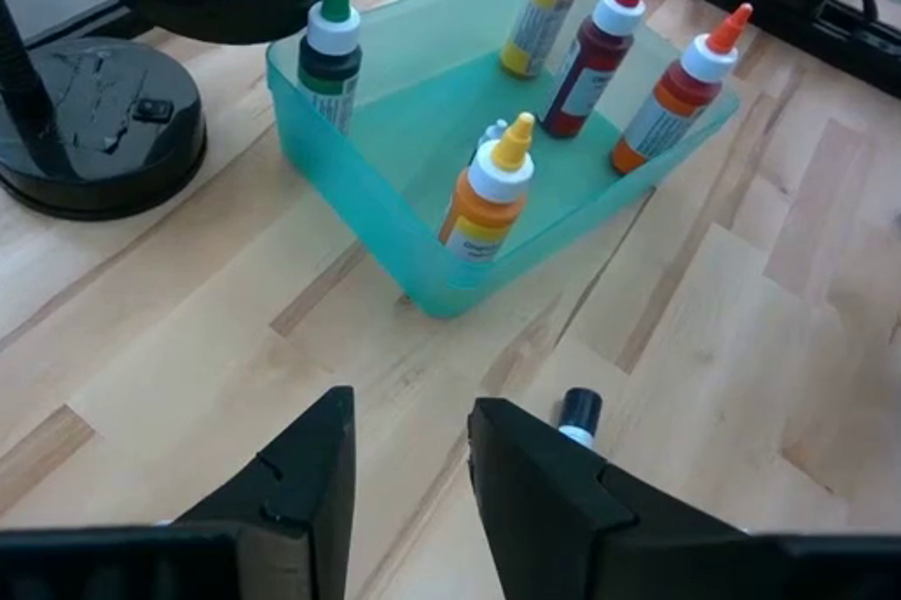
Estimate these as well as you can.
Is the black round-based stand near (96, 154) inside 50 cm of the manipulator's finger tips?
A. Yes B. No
A
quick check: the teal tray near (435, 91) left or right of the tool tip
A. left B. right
B
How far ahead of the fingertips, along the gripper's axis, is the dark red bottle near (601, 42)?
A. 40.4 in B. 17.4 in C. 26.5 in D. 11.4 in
D
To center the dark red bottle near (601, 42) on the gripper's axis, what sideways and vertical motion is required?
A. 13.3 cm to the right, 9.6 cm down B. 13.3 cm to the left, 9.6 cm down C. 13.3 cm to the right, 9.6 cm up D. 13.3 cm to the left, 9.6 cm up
C
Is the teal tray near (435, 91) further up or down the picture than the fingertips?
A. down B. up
B
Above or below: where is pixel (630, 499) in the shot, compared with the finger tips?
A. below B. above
A
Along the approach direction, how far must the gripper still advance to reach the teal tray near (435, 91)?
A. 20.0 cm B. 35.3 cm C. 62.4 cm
B
